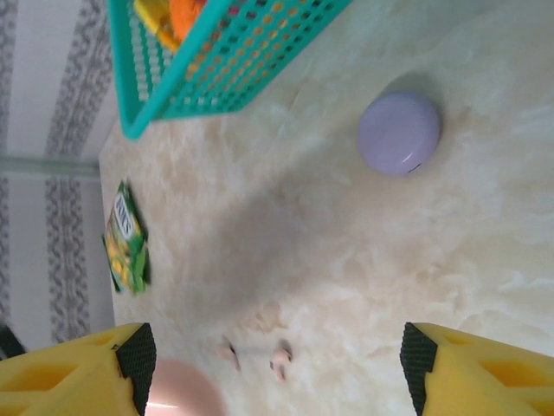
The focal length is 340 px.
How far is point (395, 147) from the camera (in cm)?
19.1
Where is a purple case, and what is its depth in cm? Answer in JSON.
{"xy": [399, 133], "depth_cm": 18.9}
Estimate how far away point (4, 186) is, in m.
0.702
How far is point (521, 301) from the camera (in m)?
0.162
